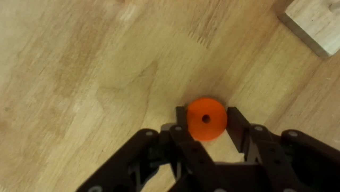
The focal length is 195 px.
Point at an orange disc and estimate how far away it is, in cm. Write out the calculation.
Position in the image: (206, 132)
Endpoints: (204, 96), (209, 141)
Size in the image = sqrt((209 - 204)^2 + (141 - 96)^2) = 45 px
Physical size: about 3.6 cm
Depth = focal length * physical size / size in the image = 195 * 3.6 / 45 = 15.6 cm
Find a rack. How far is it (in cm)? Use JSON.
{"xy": [313, 21], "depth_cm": 15.6}
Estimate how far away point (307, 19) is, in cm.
15.7
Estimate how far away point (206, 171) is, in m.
0.08
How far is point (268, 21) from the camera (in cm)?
16.9
